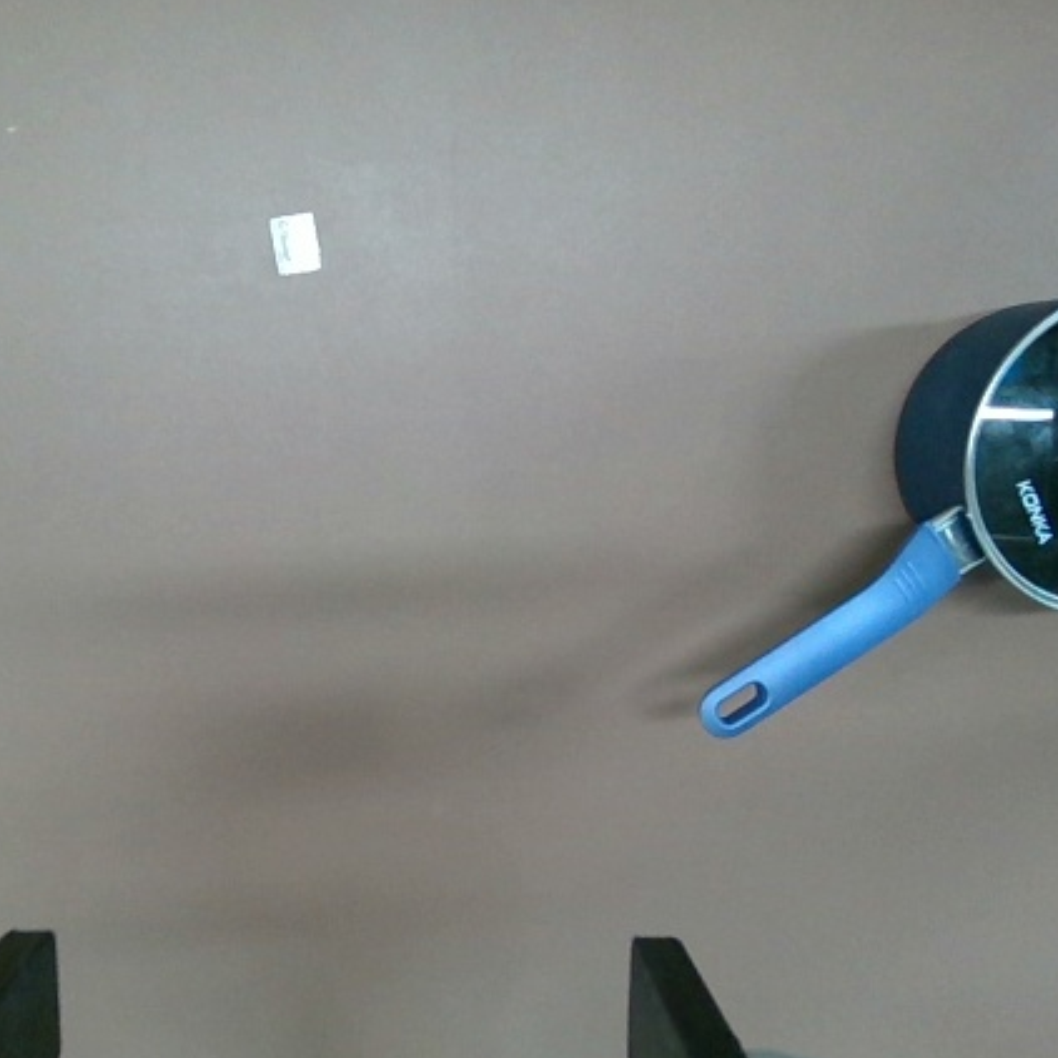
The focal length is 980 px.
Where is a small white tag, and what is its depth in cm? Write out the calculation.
Pixel: (297, 241)
Edge pixels: (290, 213), (299, 275)
Size in pixels = √((299 - 290)² + (275 - 213)²) = 63 px
Real size ≈ 3.3 cm
Distance from the camera = focal length · real size / size in pixels = 980 · 3.3 / 63 = 51.3 cm
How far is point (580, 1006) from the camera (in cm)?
64.2
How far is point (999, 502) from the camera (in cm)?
52.2
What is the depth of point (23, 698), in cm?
58.5
